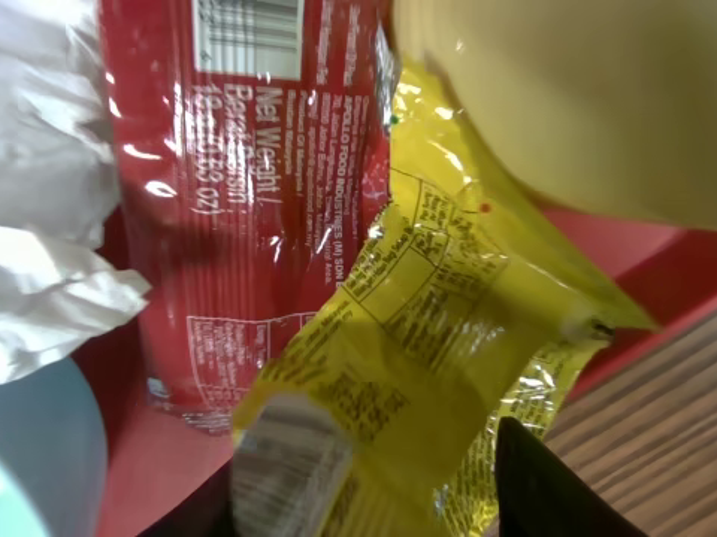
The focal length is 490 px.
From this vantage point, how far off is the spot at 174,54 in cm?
7.8

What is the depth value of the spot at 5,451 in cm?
8.3

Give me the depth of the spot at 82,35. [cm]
8.1

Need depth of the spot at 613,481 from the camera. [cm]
15.7

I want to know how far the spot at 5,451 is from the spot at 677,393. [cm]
17.3

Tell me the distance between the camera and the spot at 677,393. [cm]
14.8

